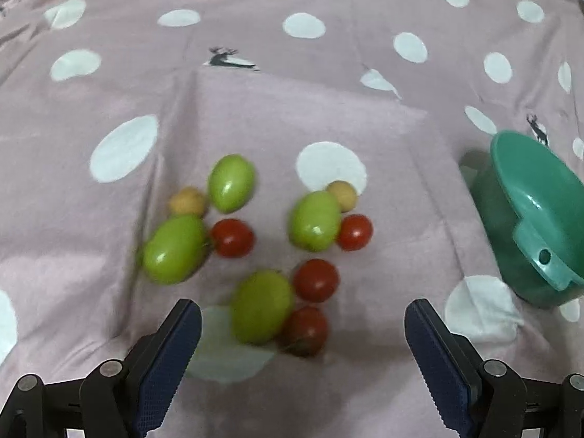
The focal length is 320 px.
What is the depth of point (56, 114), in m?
0.24
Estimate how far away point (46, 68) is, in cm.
27.1
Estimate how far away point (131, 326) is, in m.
0.16
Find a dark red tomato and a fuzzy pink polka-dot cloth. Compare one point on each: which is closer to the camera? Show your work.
Dark red tomato: at (233, 238), depth ≈ 20.8 cm
Fuzzy pink polka-dot cloth: at (175, 40), depth ≈ 36.7 cm
Comparison: 20.8 < 36.7
Closer to the camera: dark red tomato
